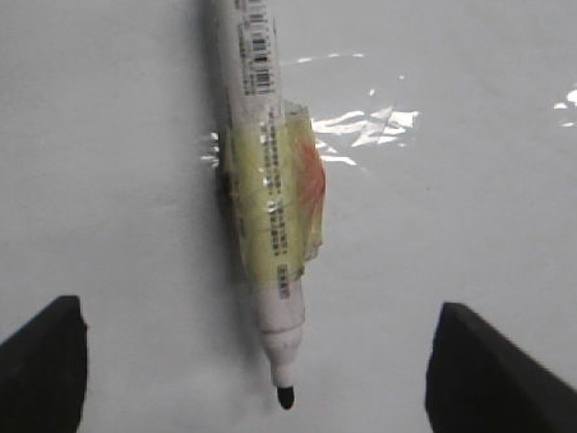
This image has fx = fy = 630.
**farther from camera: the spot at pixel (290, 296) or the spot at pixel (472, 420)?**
The spot at pixel (290, 296) is further away.

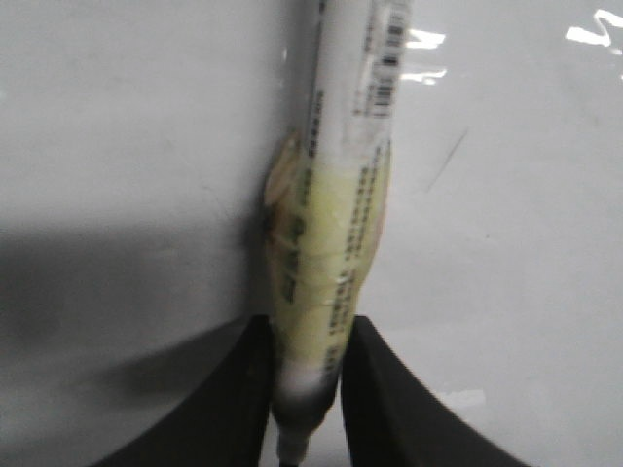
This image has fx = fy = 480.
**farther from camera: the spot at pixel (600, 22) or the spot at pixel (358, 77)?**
The spot at pixel (600, 22) is further away.

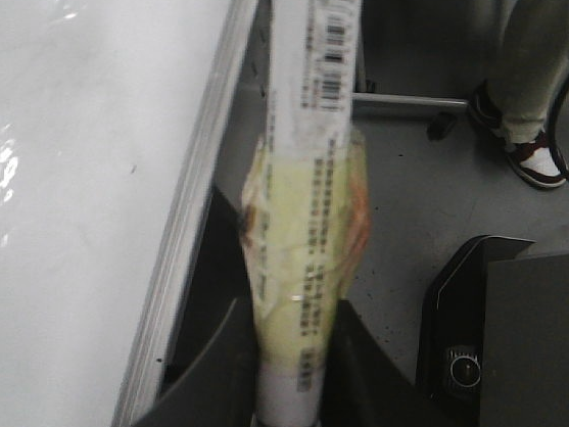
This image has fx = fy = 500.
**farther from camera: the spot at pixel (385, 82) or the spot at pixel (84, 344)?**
The spot at pixel (385, 82) is further away.

